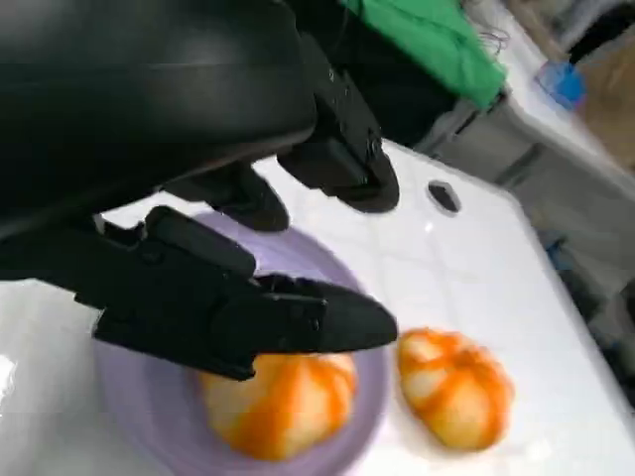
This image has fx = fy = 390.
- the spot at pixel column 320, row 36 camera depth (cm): 62.6
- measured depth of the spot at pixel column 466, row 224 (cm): 51.8
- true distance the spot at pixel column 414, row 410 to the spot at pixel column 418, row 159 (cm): 37.1
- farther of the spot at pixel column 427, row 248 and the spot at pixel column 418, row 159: spot at pixel column 418, row 159
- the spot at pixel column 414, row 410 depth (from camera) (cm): 30.1
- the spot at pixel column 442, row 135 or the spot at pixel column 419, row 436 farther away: spot at pixel column 442, row 135
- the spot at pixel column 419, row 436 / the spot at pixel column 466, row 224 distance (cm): 30.5
